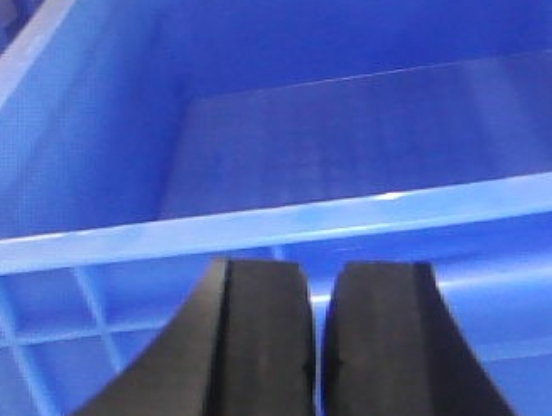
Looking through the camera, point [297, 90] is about 63 cm away.
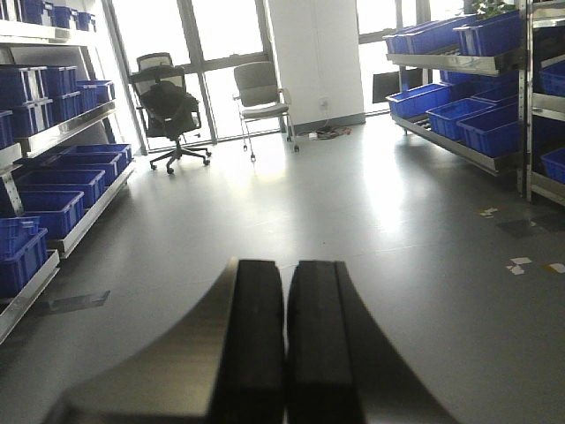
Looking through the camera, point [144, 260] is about 239 cm away.
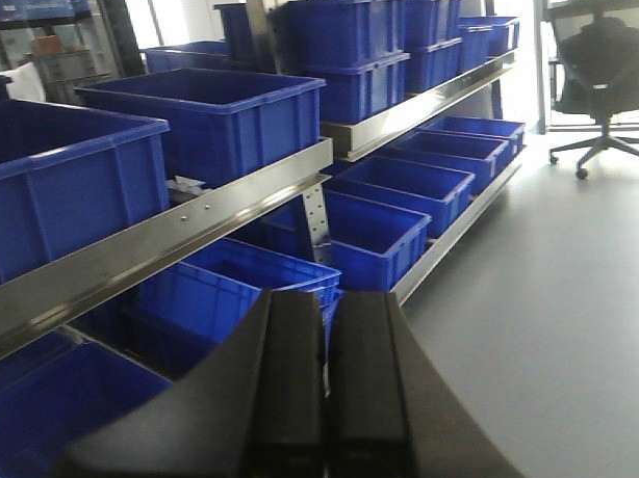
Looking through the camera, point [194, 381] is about 8 cm away.
